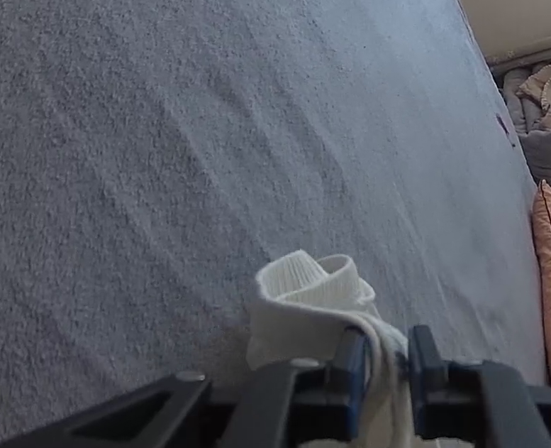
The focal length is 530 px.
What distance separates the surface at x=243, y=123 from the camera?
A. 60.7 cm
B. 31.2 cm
B
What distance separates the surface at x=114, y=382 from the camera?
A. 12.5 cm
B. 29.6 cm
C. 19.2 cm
C
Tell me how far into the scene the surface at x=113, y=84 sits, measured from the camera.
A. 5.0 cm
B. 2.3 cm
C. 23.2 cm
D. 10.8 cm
C
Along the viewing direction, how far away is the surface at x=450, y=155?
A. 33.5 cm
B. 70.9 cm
B
